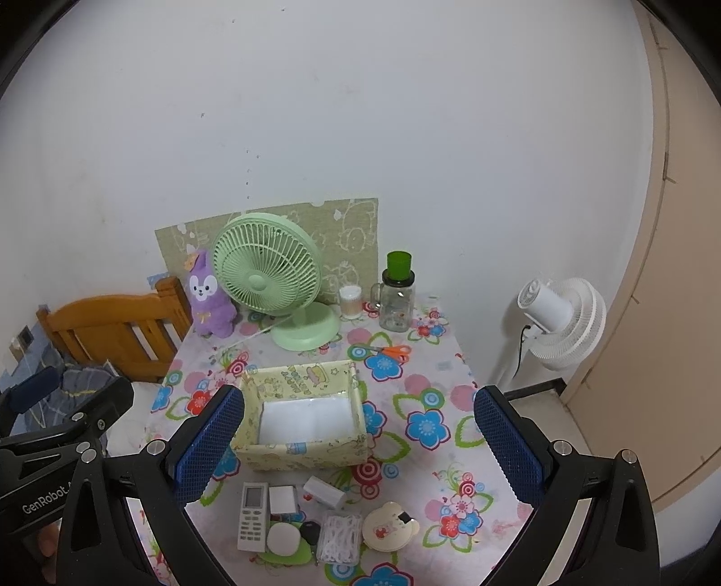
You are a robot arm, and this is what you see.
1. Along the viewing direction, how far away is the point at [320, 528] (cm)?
30.4
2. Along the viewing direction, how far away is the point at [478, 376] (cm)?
105.7
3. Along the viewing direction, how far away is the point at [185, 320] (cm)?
70.9
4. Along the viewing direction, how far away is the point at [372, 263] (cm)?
71.4
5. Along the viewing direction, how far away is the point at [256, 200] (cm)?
58.7
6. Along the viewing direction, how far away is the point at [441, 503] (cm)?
33.5
